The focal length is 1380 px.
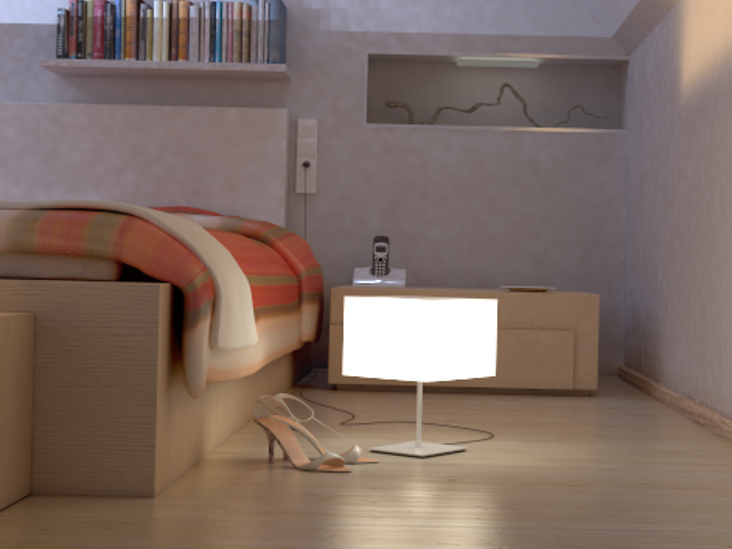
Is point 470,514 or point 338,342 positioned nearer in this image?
point 470,514

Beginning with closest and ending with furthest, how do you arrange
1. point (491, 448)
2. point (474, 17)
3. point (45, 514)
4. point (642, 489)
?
point (45, 514)
point (642, 489)
point (491, 448)
point (474, 17)

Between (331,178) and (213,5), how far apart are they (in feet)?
2.58

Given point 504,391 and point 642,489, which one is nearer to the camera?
point 642,489

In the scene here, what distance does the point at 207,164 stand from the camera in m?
5.27

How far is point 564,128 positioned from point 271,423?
2.85m

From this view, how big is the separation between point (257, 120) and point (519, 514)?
10.7 ft

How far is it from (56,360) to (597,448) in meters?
1.30

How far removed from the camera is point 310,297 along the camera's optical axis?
4273 millimetres

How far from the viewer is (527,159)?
5.31 m

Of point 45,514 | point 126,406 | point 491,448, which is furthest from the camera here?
point 491,448

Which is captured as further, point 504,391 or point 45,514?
point 504,391

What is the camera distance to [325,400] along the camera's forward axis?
13.4ft

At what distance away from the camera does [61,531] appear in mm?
2030

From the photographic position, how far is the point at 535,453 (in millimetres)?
2981

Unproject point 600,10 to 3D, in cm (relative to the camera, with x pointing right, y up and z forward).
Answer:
(88, 99, 512)

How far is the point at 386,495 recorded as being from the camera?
240 cm

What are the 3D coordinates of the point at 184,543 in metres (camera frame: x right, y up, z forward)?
(-0.25, -0.38, 1.95)

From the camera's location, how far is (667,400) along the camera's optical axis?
13.4 ft

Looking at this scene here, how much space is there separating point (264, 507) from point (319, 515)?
11cm

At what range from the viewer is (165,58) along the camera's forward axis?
518 centimetres

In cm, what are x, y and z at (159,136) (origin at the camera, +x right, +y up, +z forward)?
(-78, 53, 528)

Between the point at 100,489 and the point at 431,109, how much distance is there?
353 centimetres
